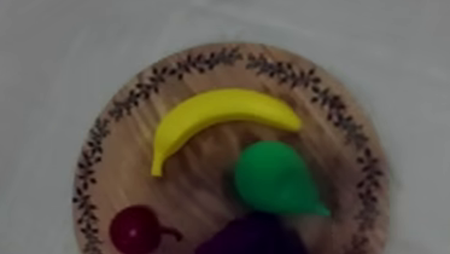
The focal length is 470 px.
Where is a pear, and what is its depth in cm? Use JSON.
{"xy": [273, 177], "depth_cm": 37.8}
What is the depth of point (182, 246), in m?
0.414
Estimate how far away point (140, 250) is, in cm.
39.4
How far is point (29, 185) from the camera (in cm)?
44.5
